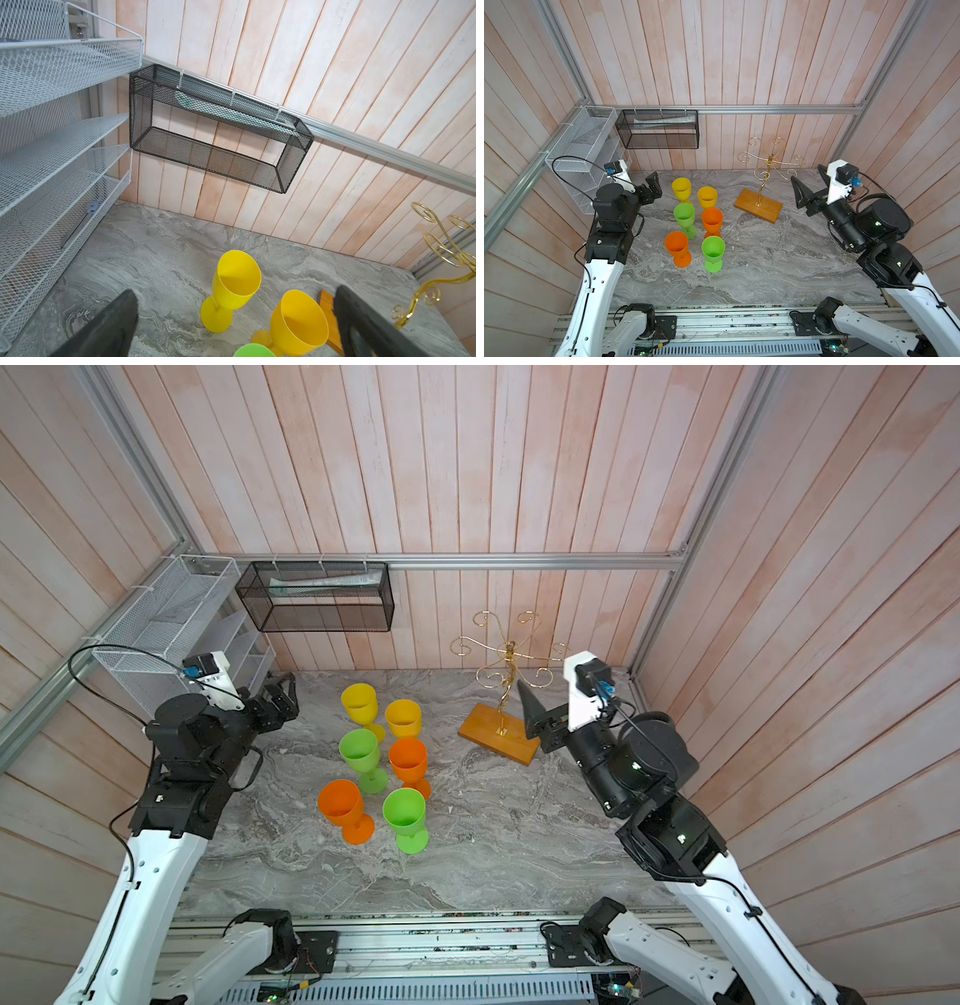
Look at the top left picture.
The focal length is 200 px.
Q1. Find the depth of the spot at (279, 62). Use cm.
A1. 45.2 centimeters

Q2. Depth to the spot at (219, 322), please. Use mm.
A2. 434 millimeters

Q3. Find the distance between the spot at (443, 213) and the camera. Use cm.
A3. 67.8 centimeters

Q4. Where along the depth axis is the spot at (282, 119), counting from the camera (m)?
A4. 0.446 meters

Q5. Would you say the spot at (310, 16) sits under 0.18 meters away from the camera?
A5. No

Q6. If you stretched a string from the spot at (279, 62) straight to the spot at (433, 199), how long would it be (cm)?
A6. 65.0 centimeters

